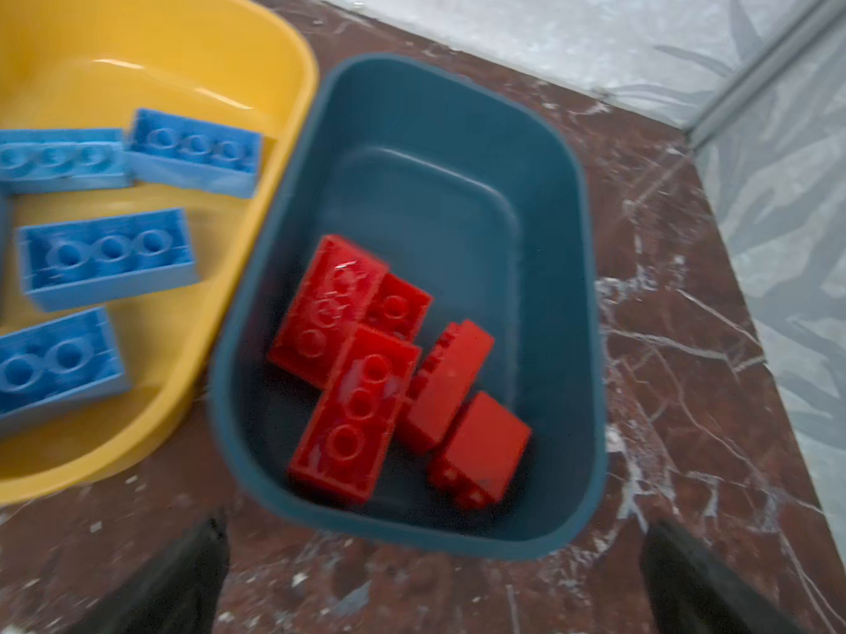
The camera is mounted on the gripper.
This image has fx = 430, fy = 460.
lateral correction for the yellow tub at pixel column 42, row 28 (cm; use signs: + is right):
-20.8
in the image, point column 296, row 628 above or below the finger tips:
below
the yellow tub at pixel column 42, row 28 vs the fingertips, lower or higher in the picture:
higher
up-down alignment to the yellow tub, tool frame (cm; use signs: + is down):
-10.3
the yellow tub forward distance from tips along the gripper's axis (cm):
21.0
